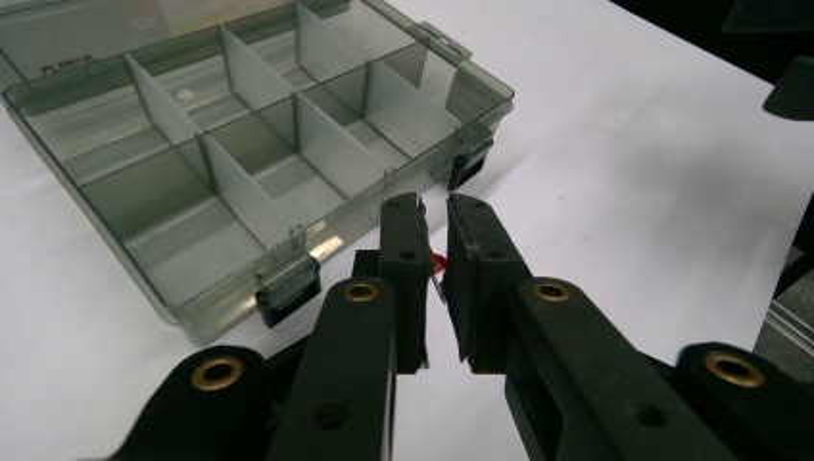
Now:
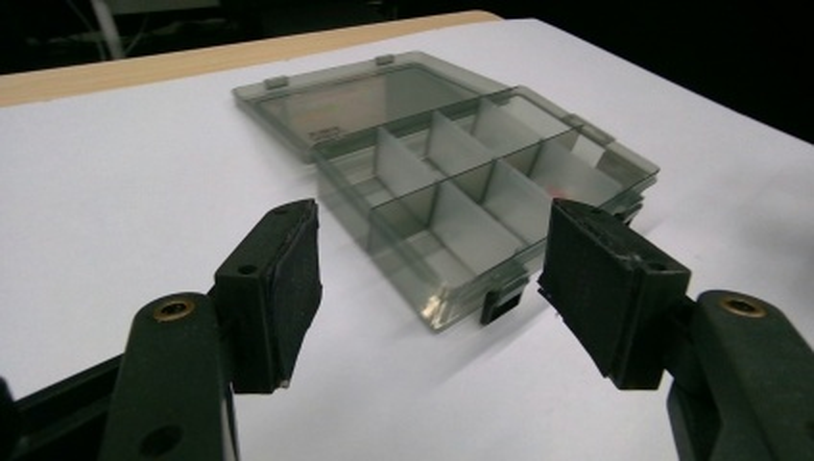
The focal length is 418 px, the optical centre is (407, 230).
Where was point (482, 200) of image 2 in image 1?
[298, 147]
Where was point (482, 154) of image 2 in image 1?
[281, 87]
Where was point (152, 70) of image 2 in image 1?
out of view
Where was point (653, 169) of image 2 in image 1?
[508, 94]
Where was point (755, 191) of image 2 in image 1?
[636, 109]
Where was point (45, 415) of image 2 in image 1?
on the gripper
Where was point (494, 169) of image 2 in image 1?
[297, 107]
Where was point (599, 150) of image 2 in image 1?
[451, 70]
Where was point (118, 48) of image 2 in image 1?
out of view
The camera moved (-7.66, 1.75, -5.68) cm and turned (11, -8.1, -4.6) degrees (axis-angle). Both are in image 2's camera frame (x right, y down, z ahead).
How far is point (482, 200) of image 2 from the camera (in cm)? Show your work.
In image 1: (298, 147)
Lens distortion: small
Without the rotation = (298, 147) rotated by (-11, 8.1, 4.6) degrees = (364, 224)
Disparity in x = 364 - 482 = -118 px
Pixels from centre = 364 - 407 = -43 px
Depth = (focal length * move right - pixels from centre * move ahead) / disparity = (418 * (-7.66) - (-43) * (-5.68)) / (-118) = (-3201.88 - 244.24) / (-118) = -3446.12 / (-118) = 29.2 cm
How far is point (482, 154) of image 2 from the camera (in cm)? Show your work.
In image 1: (281, 87)
Lens distortion: small
Without the rotation = (281, 87) rotated by (-11, 8.1, 4.6) degrees = (355, 168)
Disparity in x = 355 - 482 = -127 px
Pixels from centre = 355 - 407 = -52 px
Depth = (focal length * move right - pixels from centre * move ahead) / disparity = (418 * (-7.66) - (-52) * (-5.68)) / (-127) = (-3201.88 - 295.36) / (-127) = -3497.24 / (-127) = 27.5 cm
